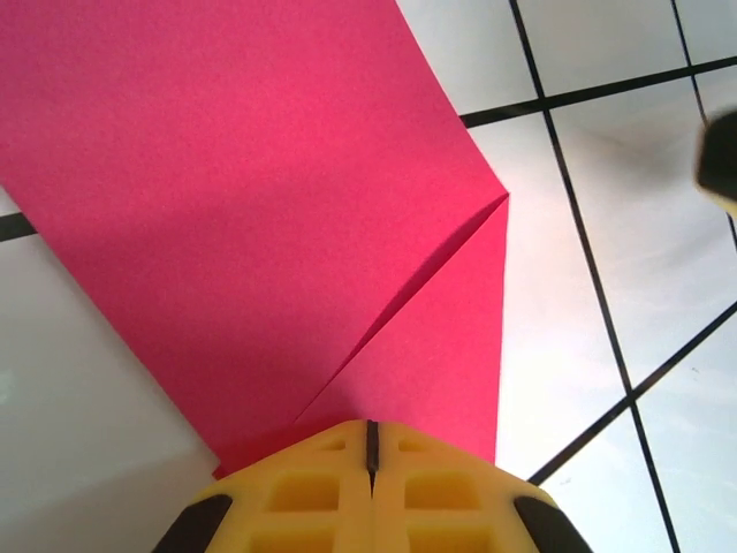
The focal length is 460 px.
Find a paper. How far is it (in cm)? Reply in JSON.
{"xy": [255, 175], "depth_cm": 9.4}
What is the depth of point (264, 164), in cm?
9.5
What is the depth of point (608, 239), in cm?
15.2
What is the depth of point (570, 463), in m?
0.134
